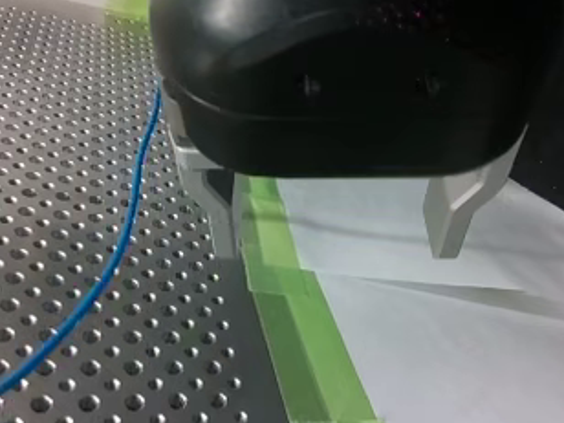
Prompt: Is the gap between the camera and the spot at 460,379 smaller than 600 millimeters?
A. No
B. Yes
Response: B

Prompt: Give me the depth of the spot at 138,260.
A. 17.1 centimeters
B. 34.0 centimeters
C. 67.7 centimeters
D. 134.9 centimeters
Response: B

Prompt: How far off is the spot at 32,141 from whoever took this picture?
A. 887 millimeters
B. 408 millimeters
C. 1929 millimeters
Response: B

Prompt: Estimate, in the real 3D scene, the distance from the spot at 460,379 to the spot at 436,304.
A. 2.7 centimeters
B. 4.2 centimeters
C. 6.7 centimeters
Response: C

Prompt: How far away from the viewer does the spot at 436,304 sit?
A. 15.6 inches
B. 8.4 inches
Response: A

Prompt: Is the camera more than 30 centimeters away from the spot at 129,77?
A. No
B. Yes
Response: B

